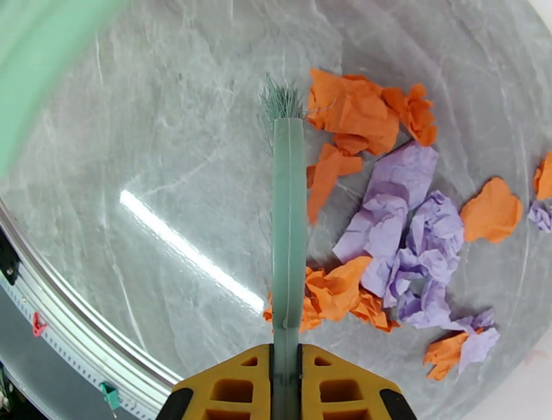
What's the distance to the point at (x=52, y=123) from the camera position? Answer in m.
Approx. 0.240 m.
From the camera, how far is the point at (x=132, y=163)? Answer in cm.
Approx. 25.0 cm.
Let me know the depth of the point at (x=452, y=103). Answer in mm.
Approx. 232 mm.
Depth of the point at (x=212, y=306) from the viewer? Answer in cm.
Approx. 28.1 cm.
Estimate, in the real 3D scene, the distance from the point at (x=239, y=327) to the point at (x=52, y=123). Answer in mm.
Approx. 319 mm.
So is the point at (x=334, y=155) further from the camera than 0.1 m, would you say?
Yes.
